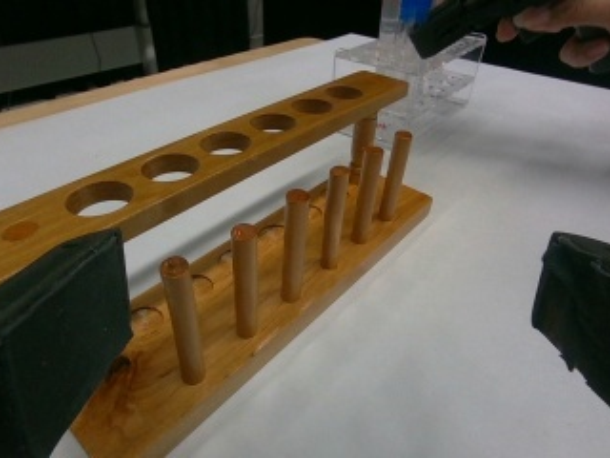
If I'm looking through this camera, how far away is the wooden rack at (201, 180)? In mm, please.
The camera is 156 mm from the wooden rack at (201, 180).
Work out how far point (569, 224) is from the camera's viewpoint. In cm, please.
That's 29.1 cm.
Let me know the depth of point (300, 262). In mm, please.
187 mm, roughly.
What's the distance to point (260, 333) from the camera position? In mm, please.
It's roughly 186 mm from the lens.
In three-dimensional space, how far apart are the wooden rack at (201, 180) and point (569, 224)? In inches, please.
It's about 10.2 in.
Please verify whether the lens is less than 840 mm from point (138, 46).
No
